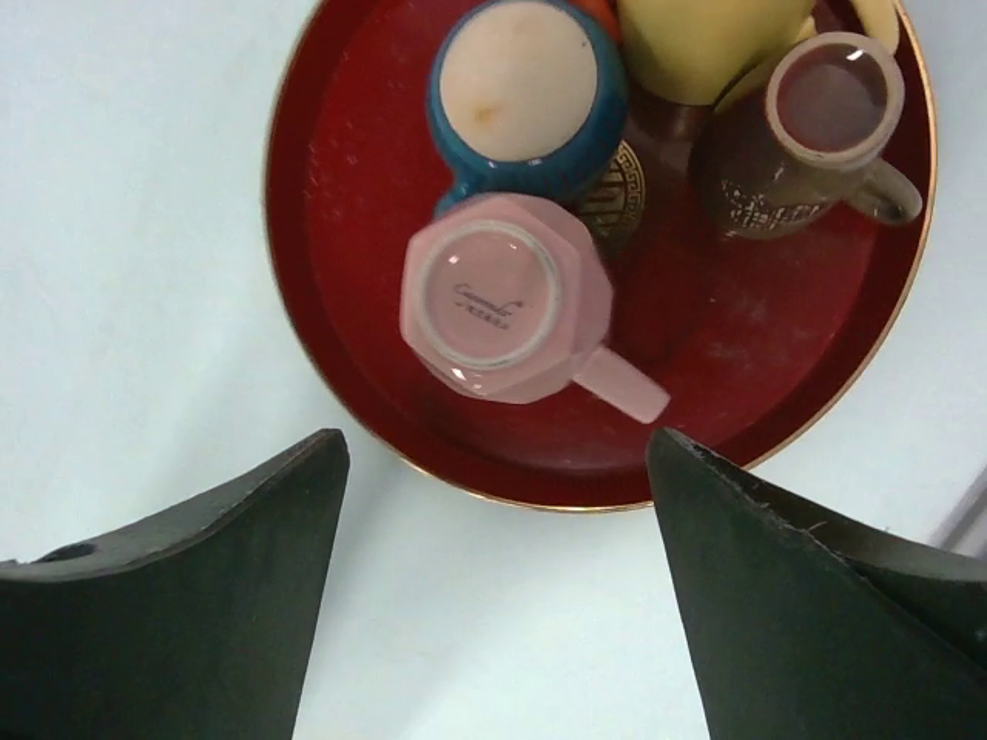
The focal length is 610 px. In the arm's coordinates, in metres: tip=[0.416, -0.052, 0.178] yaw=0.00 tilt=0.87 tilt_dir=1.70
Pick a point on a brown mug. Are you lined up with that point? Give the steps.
Brown mug: pixel (793, 150)
Spot straight below the gripper: (548, 399)
Error right in the picture ≈ 0.089 m
Error up in the picture ≈ 0.088 m
Picture right, in the arm's axes = (cos(yaw), sin(yaw)) = (cos(0.00), sin(0.00)) = (1.000, 0.000)
Picture up, in the arm's axes = (-sin(yaw), cos(yaw)) = (0.000, 1.000)
Move = error right × picture right + error up × picture up = 0.089 × (1.000, 0.000) + 0.088 × (0.000, 1.000) = (0.089, 0.088) m
New position = tip + move = (0.416, -0.052) + (0.089, 0.088) = (0.505, 0.036) m
Distance to move = √(0.089² + 0.088²) = 0.125 m
Lined up (within 0.02 m)? 0.125 ≥ 0.02, so no
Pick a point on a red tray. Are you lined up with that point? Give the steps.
Red tray: pixel (756, 332)
Spot straight below the gripper: (548, 399)
Error right in the picture ≈ 0.098 m
Error up in the picture ≈ 0.032 m
Picture right, in the arm's axes = (cos(yaw), sin(yaw)) = (cos(0.00), sin(0.00)) = (1.000, 0.000)
Picture up, in the arm's axes = (-sin(yaw), cos(yaw)) = (0.000, 1.000)
Move = error right × picture right + error up × picture up = 0.098 × (1.000, 0.000) + 0.032 × (0.000, 1.000) = (0.098, 0.032) m
New position = tip + move = (0.416, -0.052) + (0.098, 0.032) = (0.514, -0.020) m
Distance to move = √(0.098² + 0.032²) = 0.103 m
Lined up (within 0.02 m)? 0.103 ≥ 0.02, so no
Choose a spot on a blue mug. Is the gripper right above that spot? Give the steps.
Blue mug: pixel (526, 107)
Spot straight below the gripper: (548, 399)
Error right in the picture ≈ -0.002 m
Error up in the picture ≈ 0.118 m
Picture right, in the arm's axes = (cos(yaw), sin(yaw)) = (cos(0.00), sin(0.00)) = (1.000, 0.000)
Picture up, in the arm's axes = (-sin(yaw), cos(yaw)) = (0.000, 1.000)
Move = error right × picture right + error up × picture up = -0.002 × (1.000, 0.000) + 0.118 × (0.000, 1.000) = (-0.002, 0.118) m
New position = tip + move = (0.416, -0.052) + (-0.002, 0.118) = (0.414, 0.066) m
Distance to move = √((-0.002)² + 0.118²) = 0.118 m
Lined up (within 0.02 m)? 0.118 ≥ 0.02, so no
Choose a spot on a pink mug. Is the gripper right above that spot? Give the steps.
Pink mug: pixel (505, 292)
Spot straight below the gripper: (548, 399)
Error right in the picture ≈ -0.004 m
Error up in the picture ≈ 0.041 m
Picture right, in the arm's axes = (cos(yaw), sin(yaw)) = (cos(0.00), sin(0.00)) = (1.000, 0.000)
Picture up, in the arm's axes = (-sin(yaw), cos(yaw)) = (0.000, 1.000)
Move = error right × picture right + error up × picture up = -0.004 × (1.000, 0.000) + 0.041 × (0.000, 1.000) = (-0.004, 0.041) m
New position = tip + move = (0.416, -0.052) + (-0.004, 0.041) = (0.412, -0.011) m
Distance to move = √((-0.004)² + 0.041²) = 0.041 m
Lined up (within 0.02 m)? 0.041 ≥ 0.02, so no
